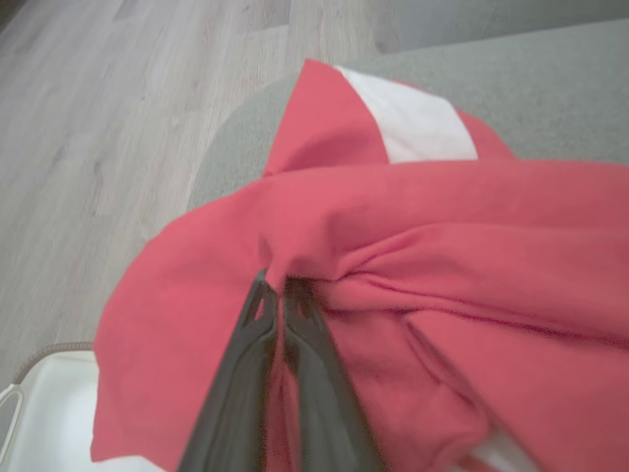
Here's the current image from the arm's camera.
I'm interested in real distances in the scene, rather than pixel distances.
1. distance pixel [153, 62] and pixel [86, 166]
Approximately 412 mm.
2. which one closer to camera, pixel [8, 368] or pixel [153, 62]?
Pixel [8, 368].
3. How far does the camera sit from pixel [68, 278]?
Approximately 640 mm.
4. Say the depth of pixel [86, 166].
Approximately 797 mm.
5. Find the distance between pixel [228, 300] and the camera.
Approximately 116 mm.
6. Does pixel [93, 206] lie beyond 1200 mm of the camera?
Nope.
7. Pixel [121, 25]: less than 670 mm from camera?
Nope.
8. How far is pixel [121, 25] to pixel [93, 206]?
Approximately 843 mm.
